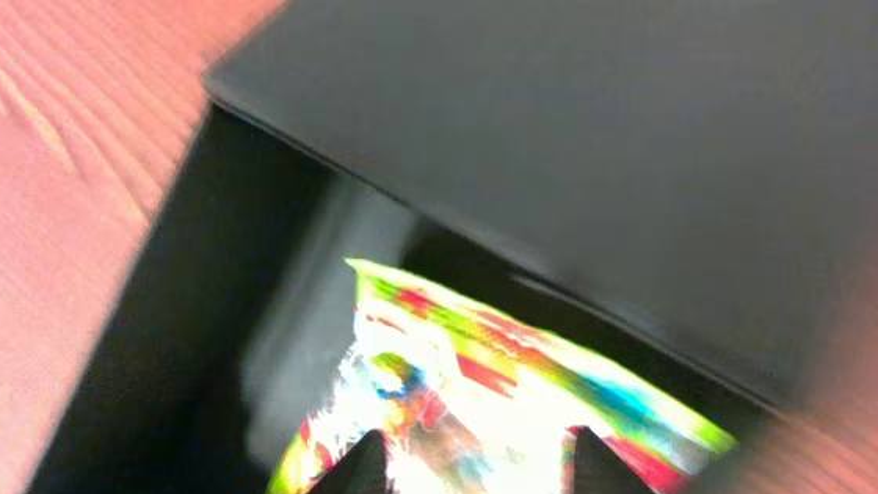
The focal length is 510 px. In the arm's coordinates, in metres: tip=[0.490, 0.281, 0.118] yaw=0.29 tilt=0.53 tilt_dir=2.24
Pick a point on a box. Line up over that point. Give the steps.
Box: at (610, 162)
Spot straight below the gripper: (527, 388)
Error right in the picture ~ 0.029 m
Error up in the picture ~ 0.077 m
Picture right, in the arm's axes = (cos(yaw), sin(yaw)) = (cos(0.29), sin(0.29)) = (0.958, 0.286)
Picture up, in the arm's axes = (-sin(yaw), cos(yaw)) = (-0.286, 0.958)
Move = error right * picture right + error up * picture up = 0.029 * (0.958, 0.286) + 0.077 * (-0.286, 0.958) = (0.006, 0.082) m
New position = tip + move = (0.490, 0.281) + (0.006, 0.082) = (0.496, 0.363) m
Distance to move = sqrt(0.006**2 + 0.082**2) = 0.082 m
Lined up to begin with (within 0.02 m)? 0.082 >= 0.02, so no
